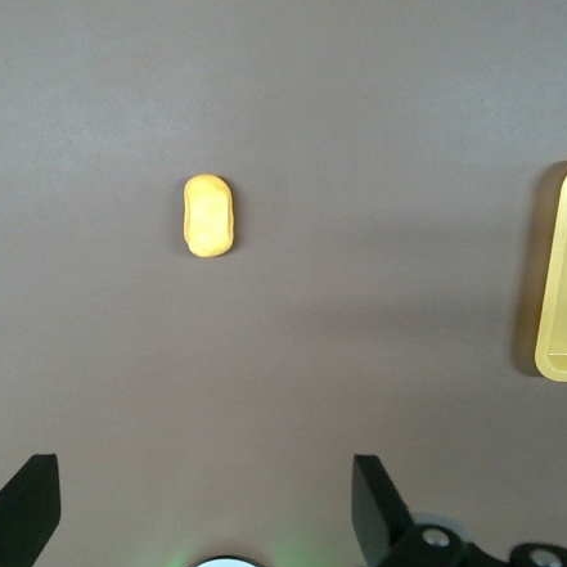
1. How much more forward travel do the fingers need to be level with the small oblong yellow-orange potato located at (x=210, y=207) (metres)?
0.389 m
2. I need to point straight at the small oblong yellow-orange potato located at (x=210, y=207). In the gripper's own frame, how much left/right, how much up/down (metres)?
0.020 m to the left, then 0.129 m up
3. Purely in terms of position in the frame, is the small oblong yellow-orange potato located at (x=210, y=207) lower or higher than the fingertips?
higher
